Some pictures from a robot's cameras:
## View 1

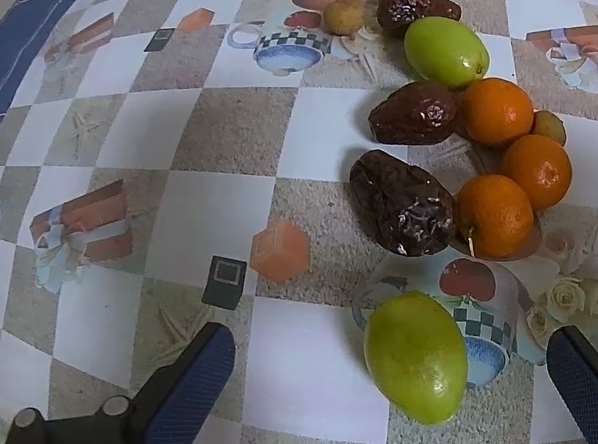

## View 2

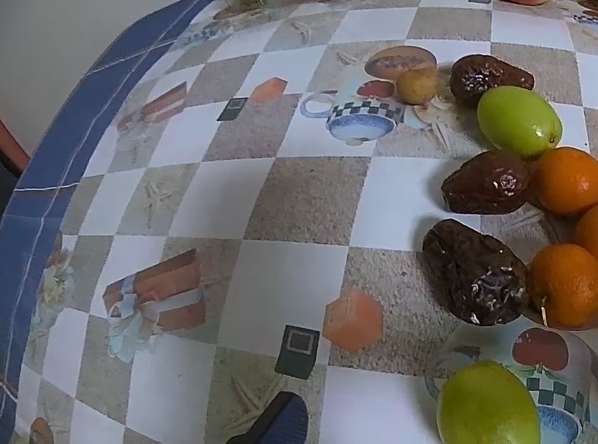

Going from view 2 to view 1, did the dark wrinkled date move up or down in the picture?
up

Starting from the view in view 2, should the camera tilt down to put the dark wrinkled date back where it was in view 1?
yes

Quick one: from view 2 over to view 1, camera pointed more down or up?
down

